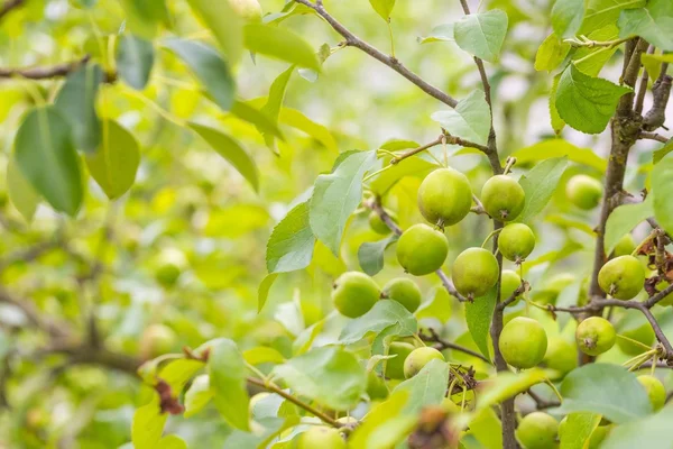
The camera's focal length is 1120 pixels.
To grasp the unripe green apple located at <444, 196>, the gripper must open about 35 mm.
Tip to tip, the green leaf located at <49, 158> measures about 59 mm.
Between the green leaf located at <49, 158> and the unripe green apple located at <444, 196>, the one more in the foreground is the green leaf.
